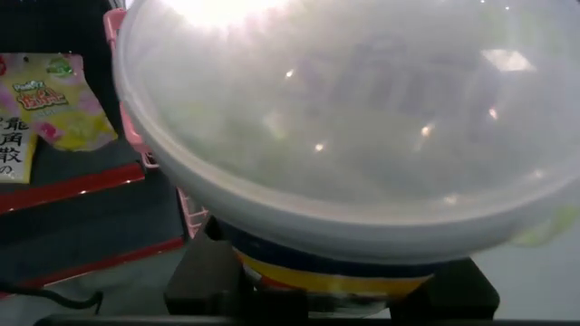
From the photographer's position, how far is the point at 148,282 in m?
0.999

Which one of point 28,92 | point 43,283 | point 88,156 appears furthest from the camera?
point 43,283

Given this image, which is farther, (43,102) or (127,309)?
(127,309)

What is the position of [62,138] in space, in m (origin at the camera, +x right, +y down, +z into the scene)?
(-0.447, -0.049, 0.591)

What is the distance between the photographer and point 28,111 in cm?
54.0

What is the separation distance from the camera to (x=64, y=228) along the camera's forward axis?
0.929 meters

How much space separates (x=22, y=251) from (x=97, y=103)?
2.176ft

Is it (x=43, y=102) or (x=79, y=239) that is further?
(x=79, y=239)

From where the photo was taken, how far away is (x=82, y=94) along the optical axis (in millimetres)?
531

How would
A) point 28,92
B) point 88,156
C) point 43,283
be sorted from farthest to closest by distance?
point 43,283, point 88,156, point 28,92

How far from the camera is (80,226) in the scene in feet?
3.073

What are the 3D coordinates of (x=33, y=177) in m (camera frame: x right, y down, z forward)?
(-0.509, 0.030, 0.594)

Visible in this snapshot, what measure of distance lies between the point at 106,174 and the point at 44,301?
0.617 meters

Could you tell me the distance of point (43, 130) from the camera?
0.572 m

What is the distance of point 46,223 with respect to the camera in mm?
929

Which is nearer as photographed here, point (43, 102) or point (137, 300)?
point (43, 102)

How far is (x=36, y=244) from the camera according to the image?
90.2 centimetres

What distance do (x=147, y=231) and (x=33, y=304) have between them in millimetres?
387

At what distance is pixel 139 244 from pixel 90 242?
0.146m

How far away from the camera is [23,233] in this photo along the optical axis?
0.909m

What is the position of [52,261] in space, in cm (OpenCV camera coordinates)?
(-70.6, 29.6, 89.1)

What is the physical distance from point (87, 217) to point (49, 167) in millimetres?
411

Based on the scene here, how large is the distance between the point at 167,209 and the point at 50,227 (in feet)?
1.136
